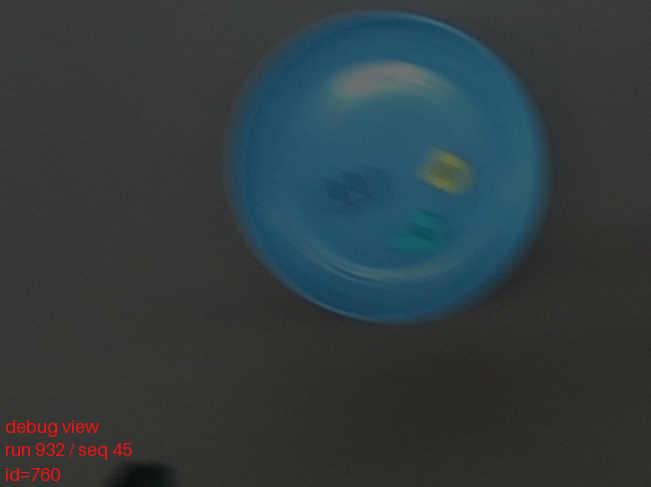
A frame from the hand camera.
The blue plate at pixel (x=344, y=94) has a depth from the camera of 55.7 cm.
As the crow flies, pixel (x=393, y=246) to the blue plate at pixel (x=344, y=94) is 10.5 cm.
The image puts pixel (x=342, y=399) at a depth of 60.3 cm.
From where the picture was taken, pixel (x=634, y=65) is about 52.7 cm away.
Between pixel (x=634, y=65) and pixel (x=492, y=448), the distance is 27.7 cm.
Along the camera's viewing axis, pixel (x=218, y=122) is 58.0 cm out.
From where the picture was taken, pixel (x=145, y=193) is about 59.8 cm away.
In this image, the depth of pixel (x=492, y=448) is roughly 59.3 cm.
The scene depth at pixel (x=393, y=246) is 56.8 cm.
